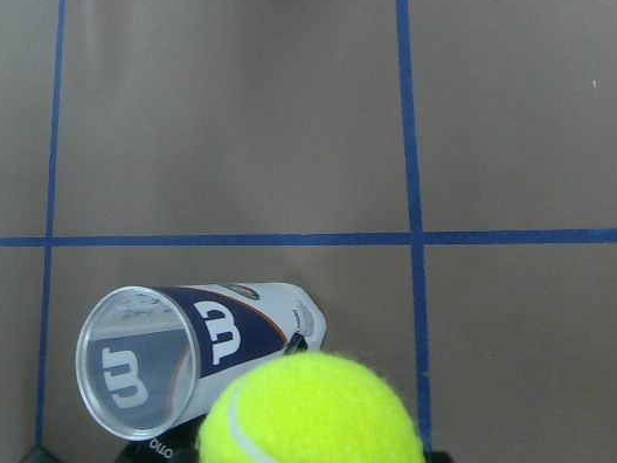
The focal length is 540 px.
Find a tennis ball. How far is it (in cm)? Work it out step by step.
Pixel: (309, 407)
Opposite edges: (212, 407), (403, 407)
Apparent size = 403 - 212 = 191 px
True size ≈ 5.3 cm
Depth = focal length × true size / apparent size = 540 × 5.3 / 191 = 15.0 cm
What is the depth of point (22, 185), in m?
0.635
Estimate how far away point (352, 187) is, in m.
0.461
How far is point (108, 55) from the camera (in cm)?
60.2
